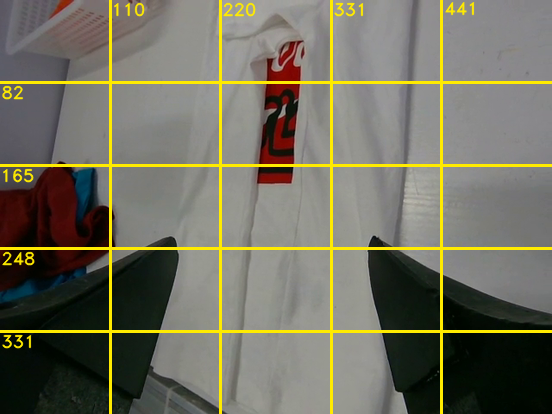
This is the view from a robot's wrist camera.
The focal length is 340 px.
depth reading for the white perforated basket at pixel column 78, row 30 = 21.4 inches
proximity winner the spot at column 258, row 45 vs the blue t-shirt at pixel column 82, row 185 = the spot at column 258, row 45
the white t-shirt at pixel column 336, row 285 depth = 11.2 inches
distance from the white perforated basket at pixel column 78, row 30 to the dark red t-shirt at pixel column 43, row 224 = 12.5 inches
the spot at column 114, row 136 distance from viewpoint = 21.9 inches
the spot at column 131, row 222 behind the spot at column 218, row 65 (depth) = 3.1 inches
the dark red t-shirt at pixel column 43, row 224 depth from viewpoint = 21.0 inches
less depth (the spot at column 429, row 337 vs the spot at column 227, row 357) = the spot at column 429, row 337
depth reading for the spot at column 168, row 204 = 17.5 inches
